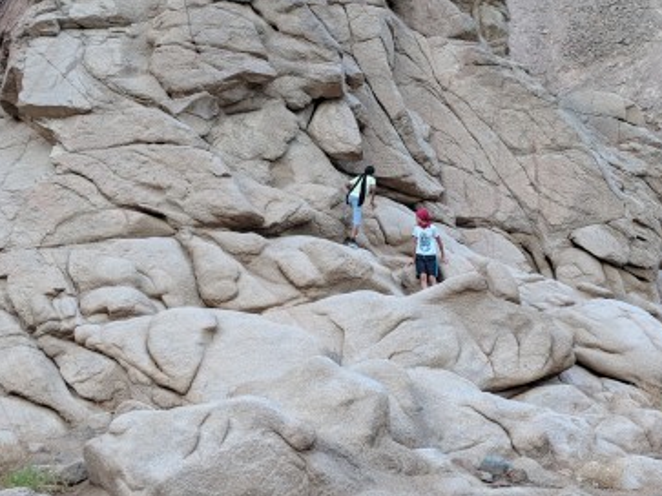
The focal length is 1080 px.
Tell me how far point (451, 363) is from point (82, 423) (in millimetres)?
4768

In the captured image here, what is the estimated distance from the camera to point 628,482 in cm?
1125

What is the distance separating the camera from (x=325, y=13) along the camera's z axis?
21.4 m

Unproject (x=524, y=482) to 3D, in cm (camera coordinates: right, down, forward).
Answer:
(195, 236, 1082)

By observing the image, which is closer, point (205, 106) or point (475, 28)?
point (205, 106)

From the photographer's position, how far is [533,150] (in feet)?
75.5

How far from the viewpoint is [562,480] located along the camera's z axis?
11170mm

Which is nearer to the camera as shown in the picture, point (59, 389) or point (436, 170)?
point (59, 389)

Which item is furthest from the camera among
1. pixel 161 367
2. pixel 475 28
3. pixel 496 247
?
pixel 475 28

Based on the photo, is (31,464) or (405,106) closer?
(31,464)

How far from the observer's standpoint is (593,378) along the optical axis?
52.9 ft

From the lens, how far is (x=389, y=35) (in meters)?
23.0

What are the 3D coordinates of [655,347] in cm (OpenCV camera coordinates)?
(519, 160, 1703)

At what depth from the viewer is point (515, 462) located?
447 inches

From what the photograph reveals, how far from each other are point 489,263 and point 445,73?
25.3ft

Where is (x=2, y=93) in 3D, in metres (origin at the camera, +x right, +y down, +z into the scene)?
(-5.29, -2.49, 17.97)

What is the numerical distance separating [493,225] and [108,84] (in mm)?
8304

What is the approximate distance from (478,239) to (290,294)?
22.2 ft

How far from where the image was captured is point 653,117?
45.6 metres

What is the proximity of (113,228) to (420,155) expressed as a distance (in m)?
7.57

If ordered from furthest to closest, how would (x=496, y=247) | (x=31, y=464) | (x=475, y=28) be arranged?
(x=475, y=28)
(x=496, y=247)
(x=31, y=464)

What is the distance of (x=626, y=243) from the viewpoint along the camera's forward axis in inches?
858

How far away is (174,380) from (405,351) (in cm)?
329
